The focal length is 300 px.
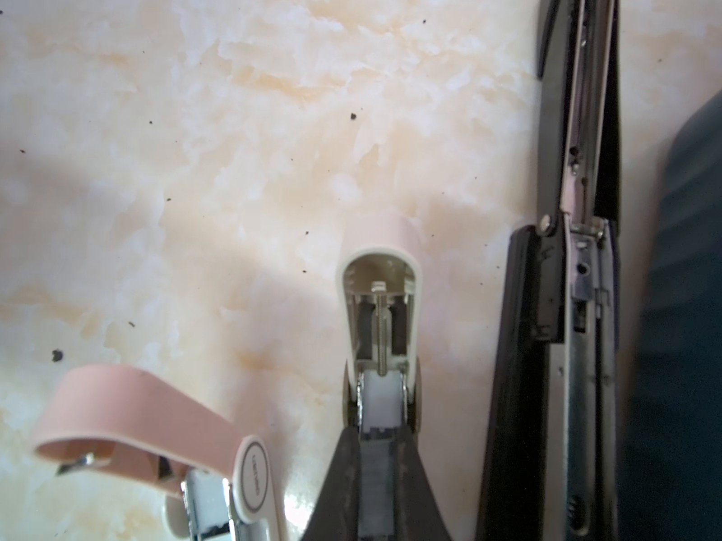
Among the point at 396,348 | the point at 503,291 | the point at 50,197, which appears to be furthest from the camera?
the point at 50,197

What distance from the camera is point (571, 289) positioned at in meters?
0.10

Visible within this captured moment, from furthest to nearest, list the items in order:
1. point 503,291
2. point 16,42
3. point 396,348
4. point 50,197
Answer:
point 16,42 > point 50,197 > point 503,291 > point 396,348

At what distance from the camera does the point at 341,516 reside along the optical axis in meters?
0.06

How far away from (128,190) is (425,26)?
0.17 m

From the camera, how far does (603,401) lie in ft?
0.30

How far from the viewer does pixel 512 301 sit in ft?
0.41

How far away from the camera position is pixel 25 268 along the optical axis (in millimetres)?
155

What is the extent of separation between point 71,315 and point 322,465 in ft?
0.44

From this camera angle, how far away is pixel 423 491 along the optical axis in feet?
0.22

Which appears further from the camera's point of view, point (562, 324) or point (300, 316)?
point (300, 316)

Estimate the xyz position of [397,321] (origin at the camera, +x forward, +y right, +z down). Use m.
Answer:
(0.088, 0.011, 0.014)

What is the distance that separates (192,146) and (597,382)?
200 mm

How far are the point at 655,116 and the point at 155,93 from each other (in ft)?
0.84

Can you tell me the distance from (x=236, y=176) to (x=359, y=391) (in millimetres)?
116

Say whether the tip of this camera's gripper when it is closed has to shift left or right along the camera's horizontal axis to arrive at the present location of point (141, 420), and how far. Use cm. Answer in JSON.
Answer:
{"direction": "left", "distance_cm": 5.5}

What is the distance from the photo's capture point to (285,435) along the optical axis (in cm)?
12.6

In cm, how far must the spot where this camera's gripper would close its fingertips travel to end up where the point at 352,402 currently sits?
1.5

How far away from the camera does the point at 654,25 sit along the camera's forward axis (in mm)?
148

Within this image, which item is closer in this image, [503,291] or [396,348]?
[396,348]

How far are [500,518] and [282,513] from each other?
8.2 centimetres

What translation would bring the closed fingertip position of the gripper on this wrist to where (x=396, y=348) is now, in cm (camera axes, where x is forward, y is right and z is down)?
(0.1, 0.9, -2.8)

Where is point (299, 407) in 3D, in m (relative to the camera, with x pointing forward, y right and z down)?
(0.128, -0.026, 0.054)

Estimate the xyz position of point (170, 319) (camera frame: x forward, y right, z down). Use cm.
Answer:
(14.2, -8.7, 2.1)

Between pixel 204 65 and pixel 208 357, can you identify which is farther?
pixel 204 65

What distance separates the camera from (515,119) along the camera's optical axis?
0.480 ft

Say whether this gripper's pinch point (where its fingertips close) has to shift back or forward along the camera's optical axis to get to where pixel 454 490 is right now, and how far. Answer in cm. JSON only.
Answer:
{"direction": "forward", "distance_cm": 2.1}
